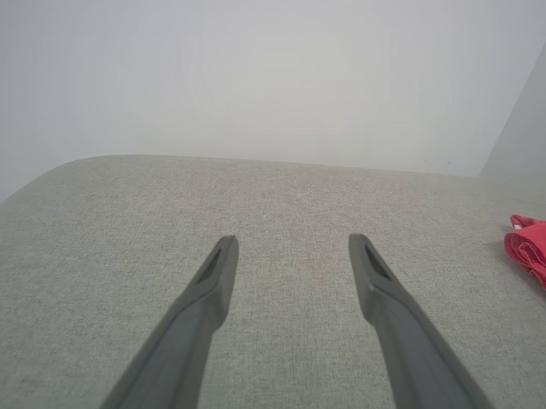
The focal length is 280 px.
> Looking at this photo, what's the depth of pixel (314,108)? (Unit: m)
Its depth is about 0.598 m.
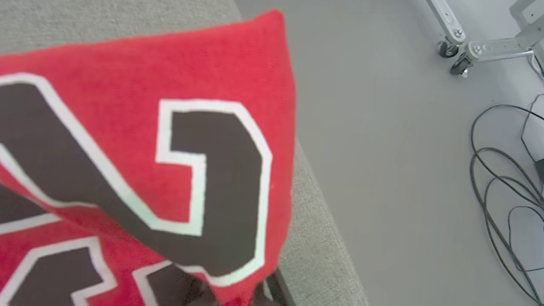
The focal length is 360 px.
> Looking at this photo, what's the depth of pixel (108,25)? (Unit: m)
Its depth is about 0.200 m.
